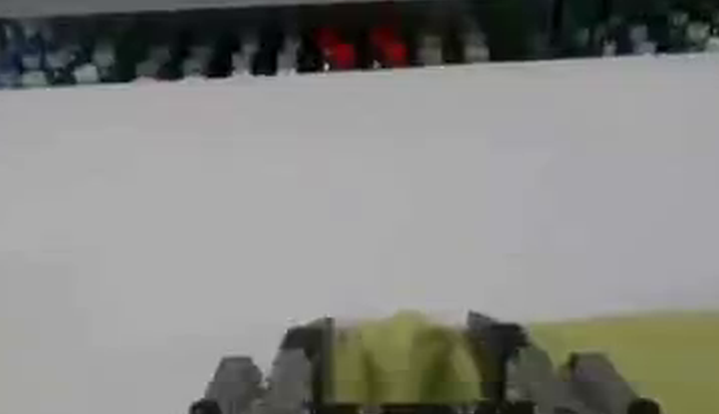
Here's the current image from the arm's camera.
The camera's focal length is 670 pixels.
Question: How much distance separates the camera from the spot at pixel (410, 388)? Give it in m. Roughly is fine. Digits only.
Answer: 0.21

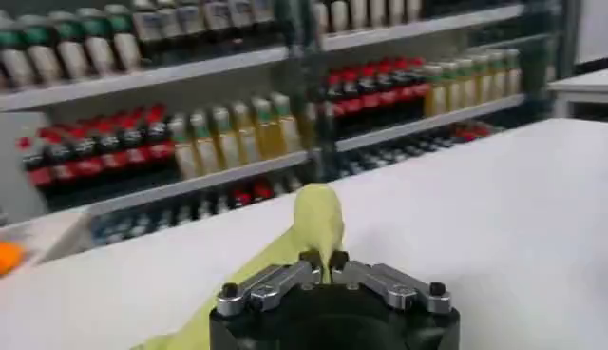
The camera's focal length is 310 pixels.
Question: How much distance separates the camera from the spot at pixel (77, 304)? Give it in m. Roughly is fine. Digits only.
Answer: 0.41

